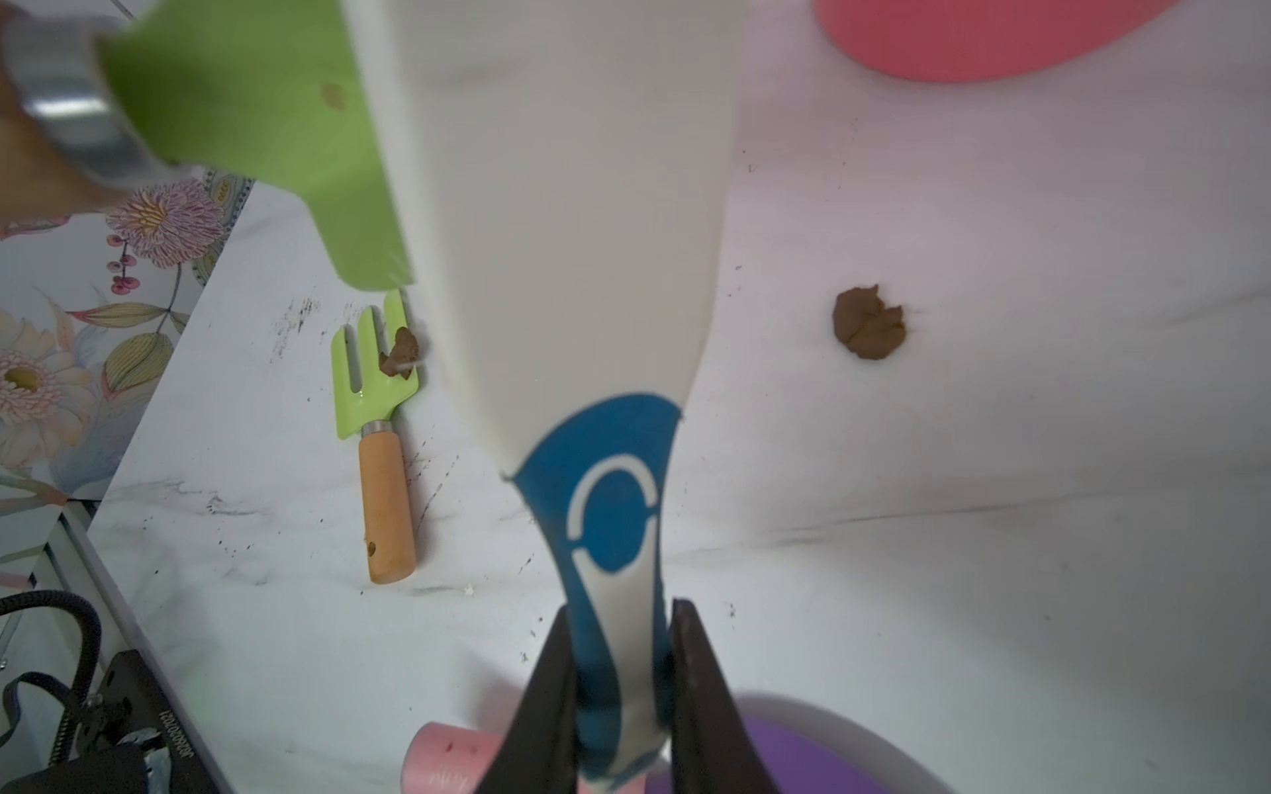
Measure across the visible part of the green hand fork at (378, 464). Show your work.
True span ≈ 17.8 cm
Edges: (372, 308), (384, 583)
Apparent span = sqrt((384 - 372)^2 + (583 - 308)^2) = 275 px
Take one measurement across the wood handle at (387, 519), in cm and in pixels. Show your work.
True span ≈ 7.9 cm
Edges: (377, 432), (394, 581)
Apparent span = sqrt((394 - 377)^2 + (581 - 432)^2) = 150 px
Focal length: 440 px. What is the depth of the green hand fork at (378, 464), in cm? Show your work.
Distance from the camera = focal length * true span / apparent span = 440 * 17.8 / 275 = 28.5 cm
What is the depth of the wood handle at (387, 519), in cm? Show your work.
Distance from the camera = focal length * true span / apparent span = 440 * 7.9 / 150 = 23.2 cm
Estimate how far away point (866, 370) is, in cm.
18.6
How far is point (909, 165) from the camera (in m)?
0.199
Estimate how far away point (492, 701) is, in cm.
21.7
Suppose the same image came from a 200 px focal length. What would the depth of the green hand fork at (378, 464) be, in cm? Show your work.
Distance from the camera = focal length * true span / apparent span = 200 * 17.8 / 275 = 12.9 cm
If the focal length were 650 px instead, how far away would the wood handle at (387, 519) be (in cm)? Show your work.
Distance from the camera = focal length * true span / apparent span = 650 * 7.9 / 150 = 34.2 cm
